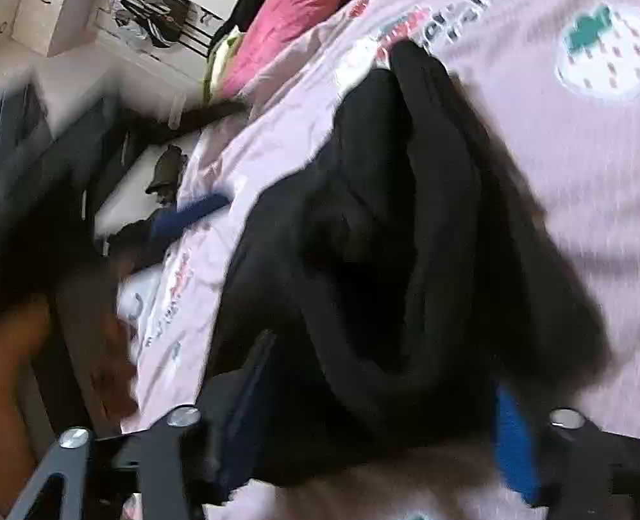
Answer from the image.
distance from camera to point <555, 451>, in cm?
Looking through the camera, point <555, 451> is about 6.4 cm away.

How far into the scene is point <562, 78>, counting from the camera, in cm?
Looking through the camera, point <562, 78> is about 15.2 cm away.

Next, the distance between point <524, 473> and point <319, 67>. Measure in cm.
Going straight from point <524, 473> to point <319, 67> covers 60.4 cm.

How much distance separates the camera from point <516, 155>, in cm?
The range from the camera to point <516, 155> is 16.3 cm.

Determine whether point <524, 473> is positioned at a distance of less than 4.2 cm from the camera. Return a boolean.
False

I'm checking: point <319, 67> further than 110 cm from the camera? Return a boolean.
False

